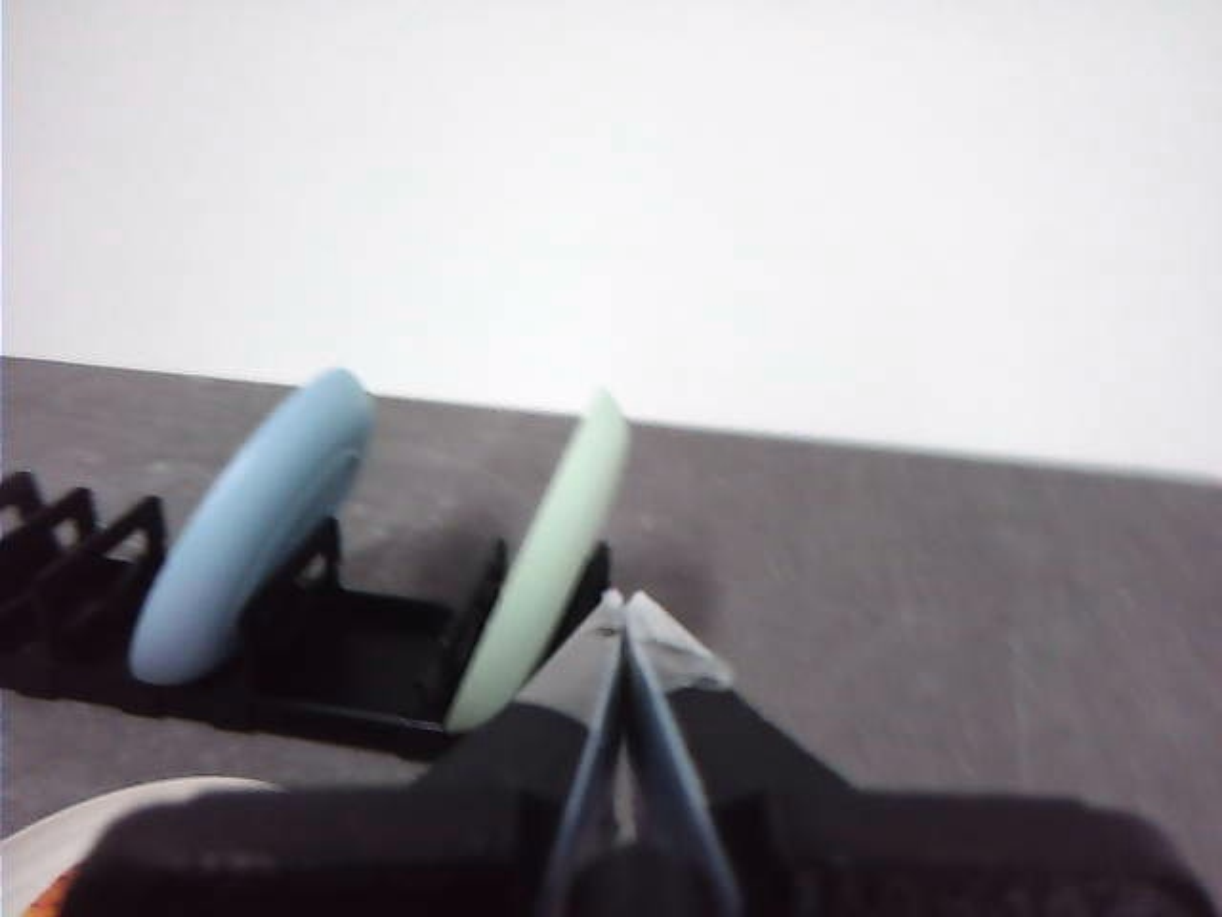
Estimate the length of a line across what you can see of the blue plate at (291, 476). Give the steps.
Physical span ≈ 18.1 cm
Edge pixels: (141, 678), (357, 382)
Span in the image = √((357 − 141)² + (678 − 382)²) = 366 px
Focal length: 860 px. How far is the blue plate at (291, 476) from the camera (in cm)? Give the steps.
Depth = focal length × physical span ÷ span in the image = 860 × 18.1 ÷ 366 = 42.5 cm
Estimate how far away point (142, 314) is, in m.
0.911
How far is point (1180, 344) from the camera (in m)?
0.755
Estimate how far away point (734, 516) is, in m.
0.702
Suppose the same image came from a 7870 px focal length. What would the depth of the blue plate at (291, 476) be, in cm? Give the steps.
Depth = focal length × physical span ÷ span in the image = 7870 × 18.1 ÷ 366 = 389.2 cm
